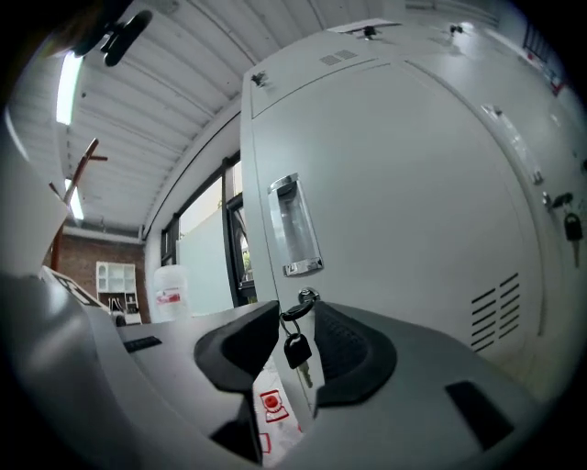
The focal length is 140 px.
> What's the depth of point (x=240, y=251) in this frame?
49.0 inches
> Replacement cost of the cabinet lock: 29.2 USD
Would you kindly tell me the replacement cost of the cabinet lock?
The replacement cost of the cabinet lock is 29.2 USD.
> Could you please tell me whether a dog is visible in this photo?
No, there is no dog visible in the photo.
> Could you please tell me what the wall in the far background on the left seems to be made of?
Reddish-brown brick
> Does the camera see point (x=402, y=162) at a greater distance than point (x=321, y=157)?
no
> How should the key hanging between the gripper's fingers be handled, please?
Grip gently and avoid bending it
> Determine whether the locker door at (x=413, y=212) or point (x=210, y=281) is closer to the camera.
the locker door at (x=413, y=212)
